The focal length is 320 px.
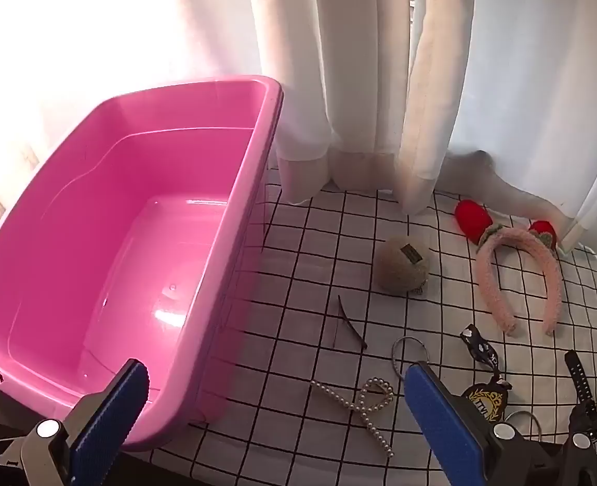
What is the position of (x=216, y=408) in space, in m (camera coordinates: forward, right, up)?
(0.269, -0.076, -0.156)

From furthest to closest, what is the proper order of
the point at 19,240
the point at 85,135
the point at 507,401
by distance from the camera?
the point at 85,135, the point at 507,401, the point at 19,240

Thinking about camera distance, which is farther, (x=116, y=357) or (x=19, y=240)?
(x=116, y=357)

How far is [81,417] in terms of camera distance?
0.206 ft

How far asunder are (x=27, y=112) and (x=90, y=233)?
33.8 centimetres

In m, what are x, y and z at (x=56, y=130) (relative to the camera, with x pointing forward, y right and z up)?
(0.356, -0.353, 0.180)

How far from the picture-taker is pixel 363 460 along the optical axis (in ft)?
0.834

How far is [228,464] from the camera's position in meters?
0.249

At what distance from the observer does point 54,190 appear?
10.81 inches

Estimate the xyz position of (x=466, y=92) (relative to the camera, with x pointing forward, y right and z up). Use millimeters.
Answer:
(332, 212, 192)

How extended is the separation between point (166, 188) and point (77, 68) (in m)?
0.237

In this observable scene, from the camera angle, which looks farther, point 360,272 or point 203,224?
point 203,224

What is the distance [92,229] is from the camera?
0.343 metres

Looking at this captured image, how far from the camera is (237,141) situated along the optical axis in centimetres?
37.6

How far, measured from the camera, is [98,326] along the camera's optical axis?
1.103ft

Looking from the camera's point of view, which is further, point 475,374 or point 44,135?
point 44,135

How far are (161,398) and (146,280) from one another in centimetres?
28.1

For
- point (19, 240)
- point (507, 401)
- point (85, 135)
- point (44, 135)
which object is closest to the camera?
point (19, 240)

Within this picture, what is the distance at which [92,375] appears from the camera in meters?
0.299

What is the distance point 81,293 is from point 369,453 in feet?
1.224

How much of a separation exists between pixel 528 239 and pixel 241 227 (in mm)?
413

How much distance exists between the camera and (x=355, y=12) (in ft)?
0.866

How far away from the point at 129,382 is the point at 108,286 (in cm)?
34.6
